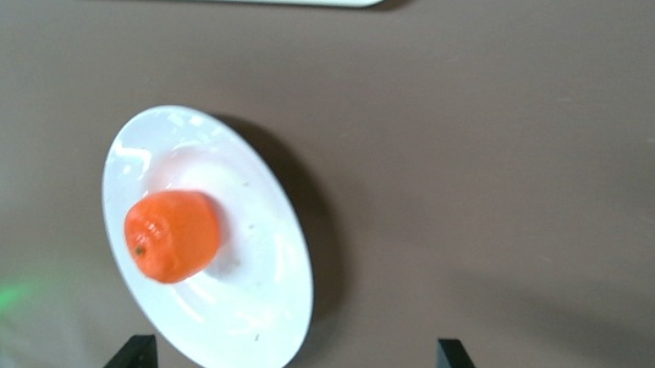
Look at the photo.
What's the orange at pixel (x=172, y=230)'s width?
70 millimeters
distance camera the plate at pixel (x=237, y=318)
395 millimeters
